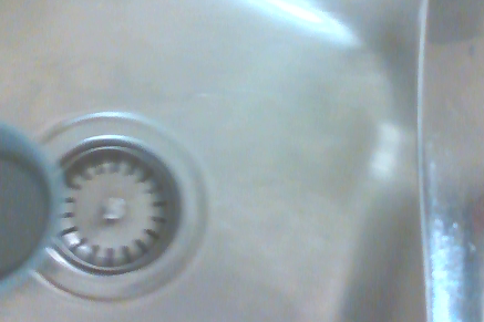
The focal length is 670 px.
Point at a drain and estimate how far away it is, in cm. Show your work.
Position in the image: (134, 215)
Endpoints: (120, 297), (126, 114)
Size in the image = √((126 − 120)² + (297 − 114)²) = 183 px
Actual size ≈ 11.1 cm
Distance from the camera = focal length × actual size ÷ size in the image = 670 × 11.1 ÷ 183 = 40.6 cm
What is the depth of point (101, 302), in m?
0.394
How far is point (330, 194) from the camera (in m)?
0.434
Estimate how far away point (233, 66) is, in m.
0.440
